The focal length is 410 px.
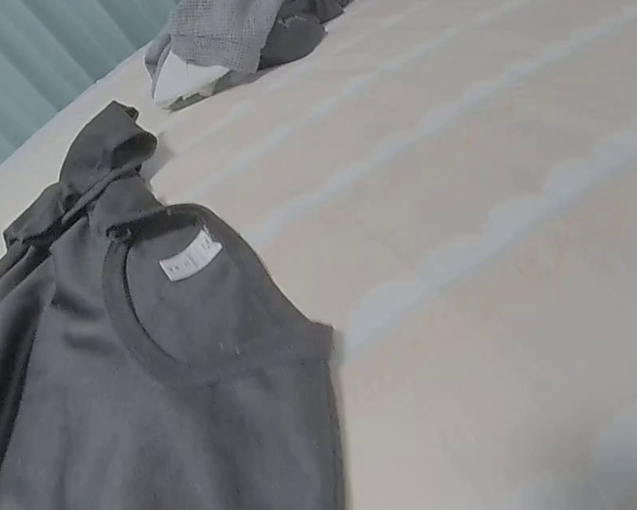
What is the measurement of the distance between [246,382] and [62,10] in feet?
5.250

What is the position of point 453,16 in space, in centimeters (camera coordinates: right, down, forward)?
(10.3, -17.2, 29.7)

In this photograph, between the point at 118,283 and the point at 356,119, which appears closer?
the point at 118,283

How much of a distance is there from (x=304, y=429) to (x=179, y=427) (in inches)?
1.78

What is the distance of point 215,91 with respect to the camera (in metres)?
0.375

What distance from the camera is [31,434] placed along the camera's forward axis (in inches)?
5.70

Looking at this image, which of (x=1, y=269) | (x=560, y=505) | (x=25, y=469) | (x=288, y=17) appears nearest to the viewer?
(x=560, y=505)

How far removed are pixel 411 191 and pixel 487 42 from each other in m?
0.144

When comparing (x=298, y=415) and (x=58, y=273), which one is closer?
(x=298, y=415)

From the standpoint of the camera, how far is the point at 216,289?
171 mm

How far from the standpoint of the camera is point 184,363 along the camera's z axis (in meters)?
0.144

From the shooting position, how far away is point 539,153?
0.163 meters

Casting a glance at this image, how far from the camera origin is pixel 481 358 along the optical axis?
0.365 ft

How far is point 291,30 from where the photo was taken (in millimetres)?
346

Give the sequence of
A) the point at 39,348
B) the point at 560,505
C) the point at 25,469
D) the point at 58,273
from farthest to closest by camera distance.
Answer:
the point at 58,273 > the point at 39,348 > the point at 25,469 > the point at 560,505

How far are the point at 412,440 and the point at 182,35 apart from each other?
1.179ft

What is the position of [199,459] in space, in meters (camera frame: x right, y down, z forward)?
(-0.034, 0.061, 0.111)

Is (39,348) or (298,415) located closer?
(298,415)

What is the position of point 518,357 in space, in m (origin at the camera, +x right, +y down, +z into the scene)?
(0.054, 0.024, 0.108)

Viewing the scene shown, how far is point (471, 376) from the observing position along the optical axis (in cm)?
10.8

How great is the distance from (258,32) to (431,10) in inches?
5.32

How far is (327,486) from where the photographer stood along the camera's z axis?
0.308 ft

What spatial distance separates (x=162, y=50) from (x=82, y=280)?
0.356m
